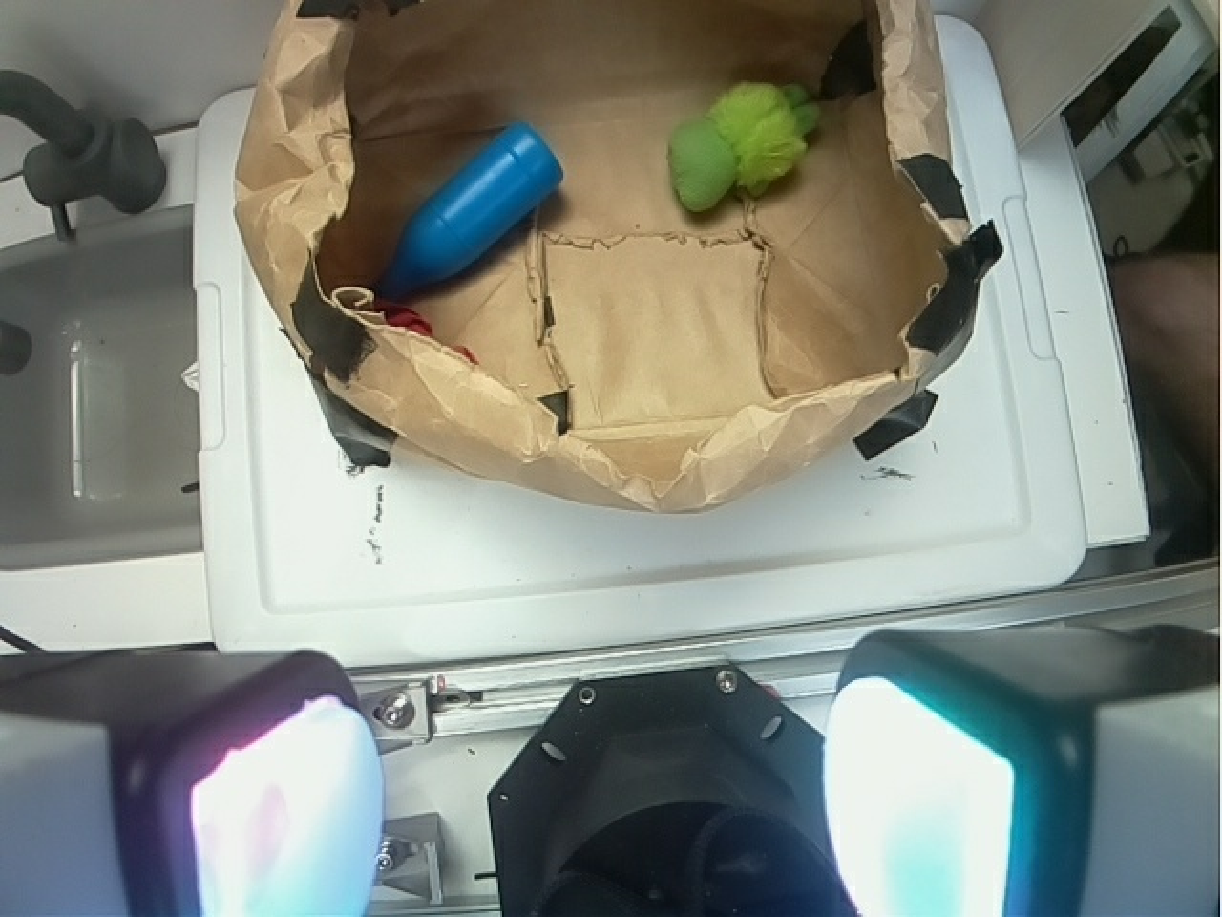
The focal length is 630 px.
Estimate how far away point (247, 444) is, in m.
0.288
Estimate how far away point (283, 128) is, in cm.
19.5
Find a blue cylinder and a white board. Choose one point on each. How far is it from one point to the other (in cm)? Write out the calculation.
Blue cylinder: pixel (472, 199), depth ~ 27.0 cm
White board: pixel (631, 545), depth ~ 28.1 cm
Gap across the image ~ 16.6 cm
Depth gap = 28.1 - 27.0 = 1.1 cm
Total distance = sqrt(gap across the image**2 + depth gap**2) = sqrt(16.6**2 + 1.1**2) = 16.6 cm
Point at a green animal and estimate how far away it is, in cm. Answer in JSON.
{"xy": [739, 144], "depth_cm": 26.9}
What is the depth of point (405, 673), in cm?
28.0
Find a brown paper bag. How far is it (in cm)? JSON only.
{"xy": [650, 411], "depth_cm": 28.6}
